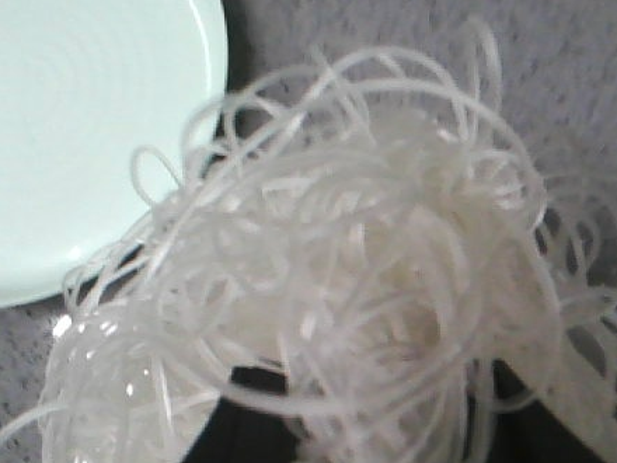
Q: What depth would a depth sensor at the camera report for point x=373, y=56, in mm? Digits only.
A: 282
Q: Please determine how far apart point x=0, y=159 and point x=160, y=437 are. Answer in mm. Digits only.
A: 184
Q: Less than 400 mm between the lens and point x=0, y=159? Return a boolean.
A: True
